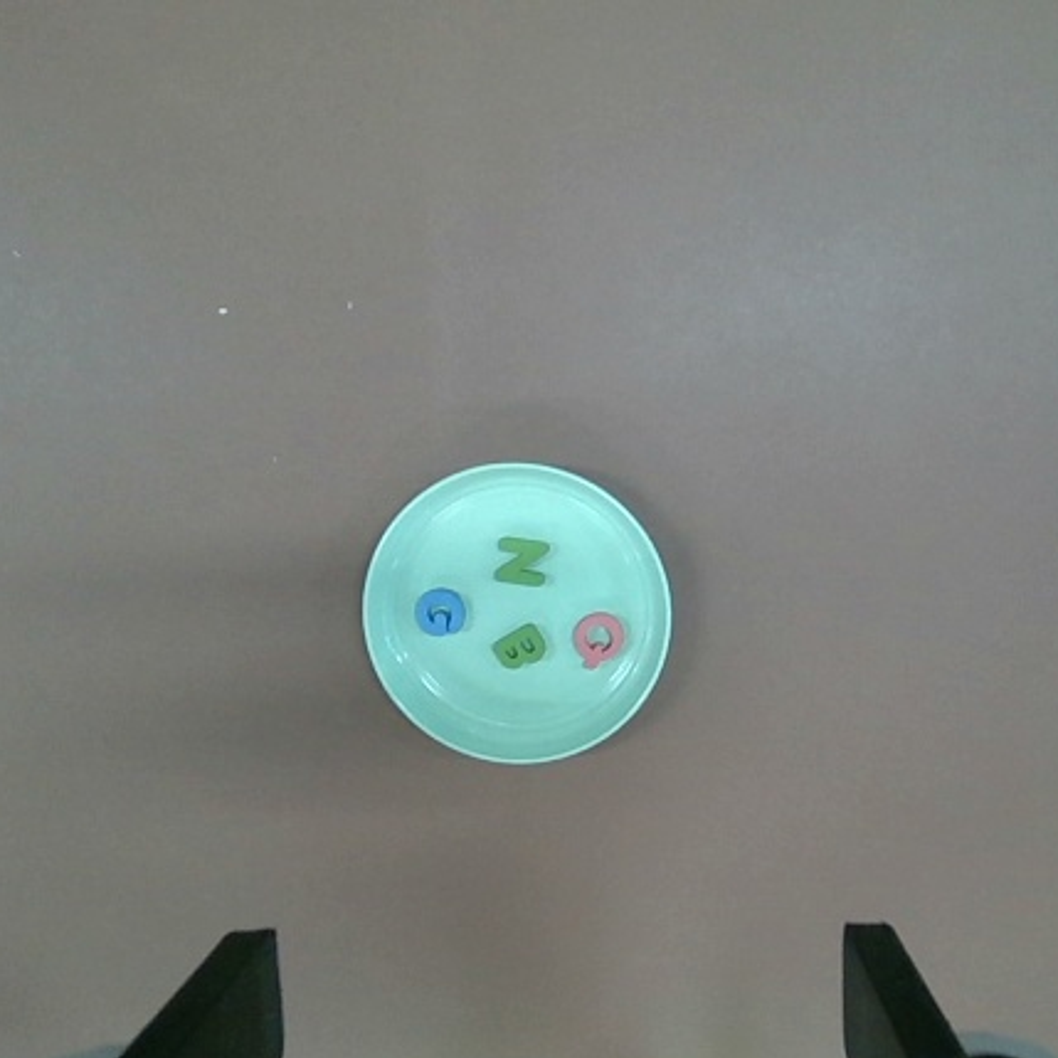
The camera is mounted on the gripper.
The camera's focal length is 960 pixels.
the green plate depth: 63.7cm
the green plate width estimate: 19.8cm
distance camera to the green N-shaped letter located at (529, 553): 62.9cm
